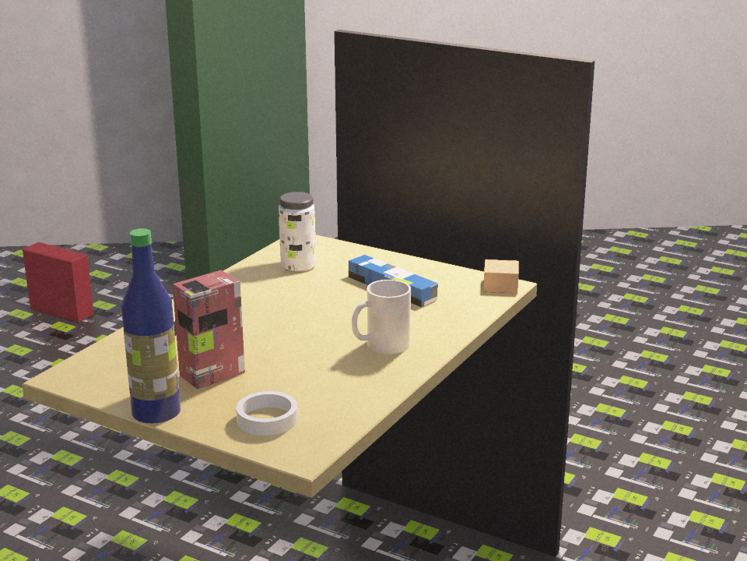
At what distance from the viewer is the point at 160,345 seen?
1.764 metres

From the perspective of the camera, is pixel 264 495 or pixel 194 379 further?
pixel 264 495

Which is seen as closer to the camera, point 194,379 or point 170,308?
point 170,308

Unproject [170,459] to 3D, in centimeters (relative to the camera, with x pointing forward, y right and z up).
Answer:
(313.7, -54.2, -47.7)

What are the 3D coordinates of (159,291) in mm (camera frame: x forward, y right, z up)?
(1749, -318, -17)

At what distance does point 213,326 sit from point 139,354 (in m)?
0.160

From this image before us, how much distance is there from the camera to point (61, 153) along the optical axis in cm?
439.5

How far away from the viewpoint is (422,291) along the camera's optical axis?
85.83 inches

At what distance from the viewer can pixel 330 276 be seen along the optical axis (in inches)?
91.63

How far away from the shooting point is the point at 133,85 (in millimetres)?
4310

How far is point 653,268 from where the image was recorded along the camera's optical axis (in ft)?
14.128

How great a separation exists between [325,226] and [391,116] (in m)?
2.050

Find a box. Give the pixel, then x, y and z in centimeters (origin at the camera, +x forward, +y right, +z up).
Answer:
[501,276], at (223.6, 24.4, 0.8)

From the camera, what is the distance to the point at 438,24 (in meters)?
4.298

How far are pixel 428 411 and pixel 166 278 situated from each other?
67.86 inches

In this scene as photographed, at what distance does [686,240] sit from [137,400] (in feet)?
10.478

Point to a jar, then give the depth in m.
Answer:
[297,231], 2.305 m

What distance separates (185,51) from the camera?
12.226ft

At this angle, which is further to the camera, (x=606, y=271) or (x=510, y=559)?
(x=606, y=271)
